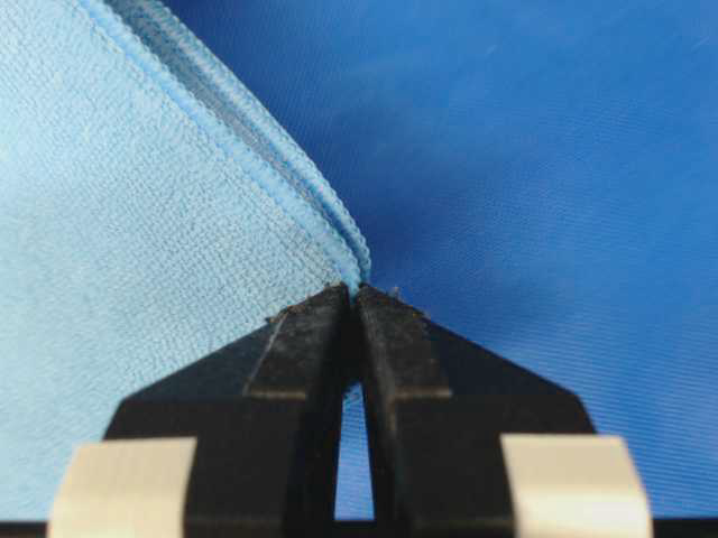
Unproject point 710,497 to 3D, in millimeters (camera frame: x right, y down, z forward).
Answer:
(99, 60, 202)

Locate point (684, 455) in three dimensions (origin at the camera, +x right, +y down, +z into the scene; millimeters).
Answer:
(91, 49, 201)

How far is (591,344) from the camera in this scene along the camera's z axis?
0.662 ft

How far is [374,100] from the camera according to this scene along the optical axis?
203mm

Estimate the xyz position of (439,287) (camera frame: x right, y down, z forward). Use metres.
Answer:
(0.023, 0.002, 0.200)

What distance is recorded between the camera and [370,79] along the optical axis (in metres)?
0.204

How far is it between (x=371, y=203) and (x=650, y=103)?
0.085 m

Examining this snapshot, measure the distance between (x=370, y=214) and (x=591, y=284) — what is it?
6.4 cm

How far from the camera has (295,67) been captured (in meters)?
0.203

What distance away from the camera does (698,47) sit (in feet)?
0.686

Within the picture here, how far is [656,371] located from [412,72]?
10.8 cm

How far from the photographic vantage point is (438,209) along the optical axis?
20.2 centimetres

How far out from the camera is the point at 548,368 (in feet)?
0.658

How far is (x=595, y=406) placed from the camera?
7.89 inches

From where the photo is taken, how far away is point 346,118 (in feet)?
0.665

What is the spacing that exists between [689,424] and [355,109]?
12.7cm

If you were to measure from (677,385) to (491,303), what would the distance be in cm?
5.6
